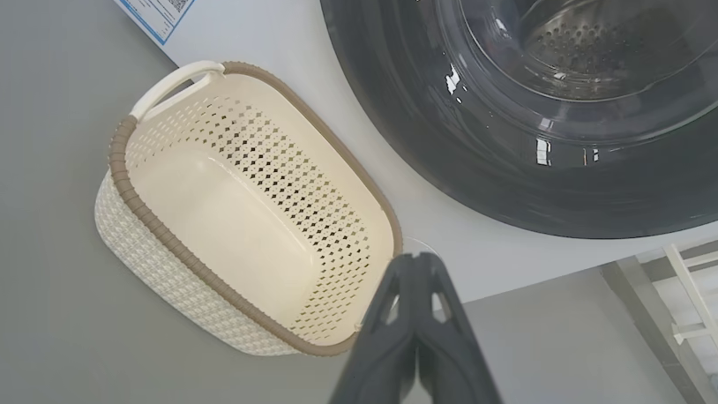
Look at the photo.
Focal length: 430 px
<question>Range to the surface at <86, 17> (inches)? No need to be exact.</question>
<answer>About 20 in</answer>
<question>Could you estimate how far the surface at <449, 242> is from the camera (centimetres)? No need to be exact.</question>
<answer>About 54 cm</answer>
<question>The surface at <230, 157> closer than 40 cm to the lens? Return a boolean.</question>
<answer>False</answer>
